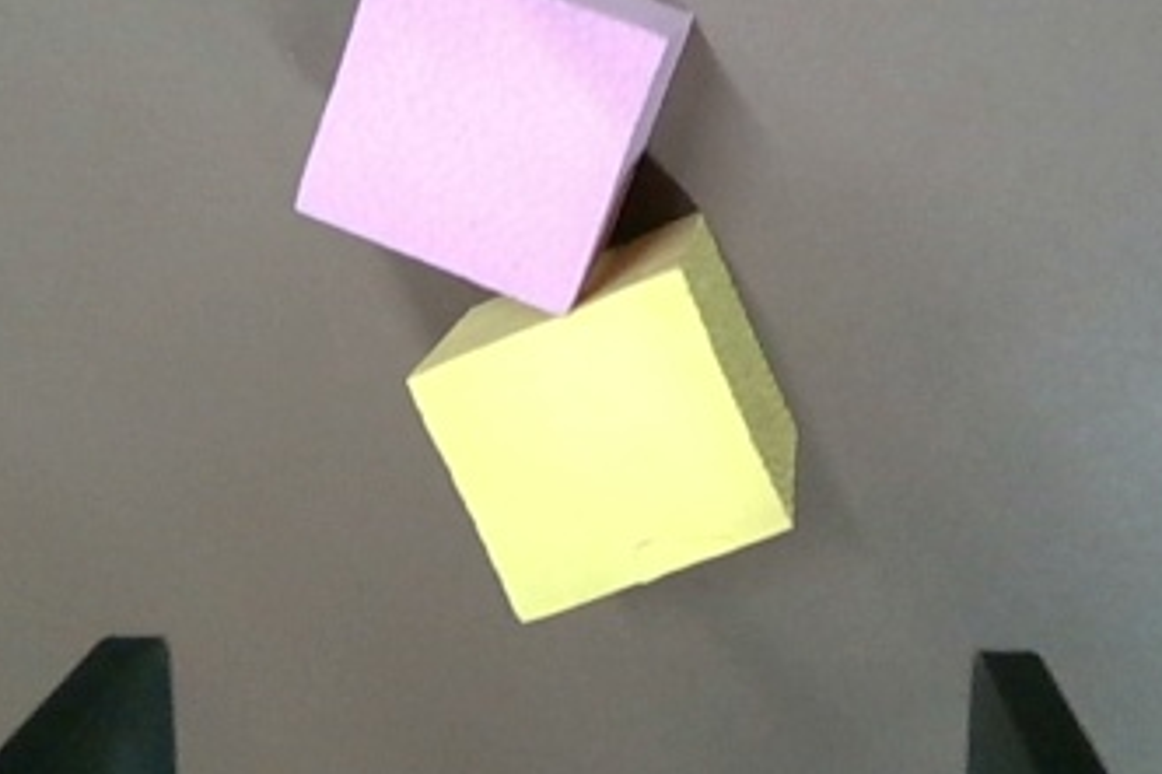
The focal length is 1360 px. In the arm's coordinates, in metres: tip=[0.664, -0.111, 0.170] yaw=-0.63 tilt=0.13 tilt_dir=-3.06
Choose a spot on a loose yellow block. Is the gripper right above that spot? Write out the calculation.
Loose yellow block: pixel (603, 464)
Where the gripper would land: (663, 414)
Error right in the picture ~ -0.013 m
Error up in the picture ~ -0.011 m
Picture right, in the arm's axes = (cos(yaw), sin(yaw)) = (cos(-0.63), sin(-0.63)) = (0.808, -0.589)
Picture up, in the arm's axes = (-sin(yaw), cos(yaw)) = (0.589, 0.808)
Move = error right * picture right + error up * picture up = -0.013 * (0.808, -0.589) + (-0.011) * (0.589, 0.808) = (-0.017, -0.001) m
New position = tip + move = (0.664, -0.111) + (-0.017, -0.001) = (0.647, -0.112) m
Distance to move = sqrt((-0.017)**2 + (-0.001)**2) = 0.017 m
Lined up (within 0.02 m)? 0.017 < 0.02, so yes
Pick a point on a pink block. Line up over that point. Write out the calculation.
Pink block: pixel (491, 113)
Where the gripper would land: (663, 414)
Error right in the picture ~ -0.032 m
Error up in the picture ~ 0.063 m
Picture right, in the arm's axes = (cos(yaw), sin(yaw)) = (cos(-0.63), sin(-0.63)) = (0.808, -0.589)
Picture up, in the arm's axes = (-sin(yaw), cos(yaw)) = (0.589, 0.808)
Move = error right * picture right + error up * picture up = -0.032 * (0.808, -0.589) + 0.063 * (0.589, 0.808) = (0.011, 0.070) m
New position = tip + move = (0.664, -0.111) + (0.011, 0.070) = (0.675, -0.041) m
Distance to move = sqrt(0.011**2 + 0.070**2) = 0.071 m
Lined up before the move (within 0.02 m)? 0.071 >= 0.02, so no
